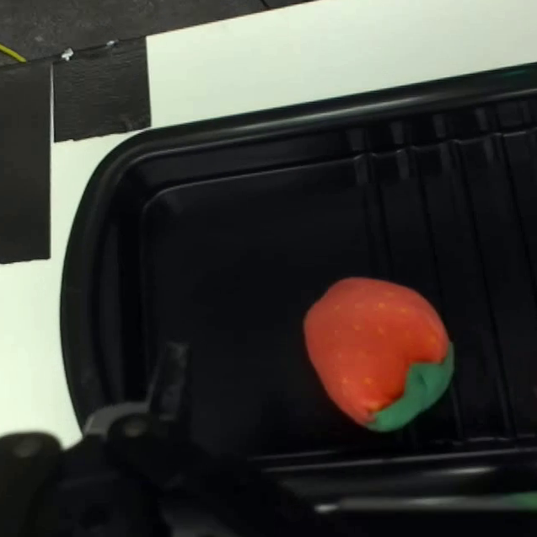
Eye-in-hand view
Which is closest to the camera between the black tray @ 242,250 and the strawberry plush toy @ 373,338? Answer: The strawberry plush toy
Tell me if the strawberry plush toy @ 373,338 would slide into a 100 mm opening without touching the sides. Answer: Yes
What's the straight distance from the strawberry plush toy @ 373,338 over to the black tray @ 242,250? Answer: 81 mm
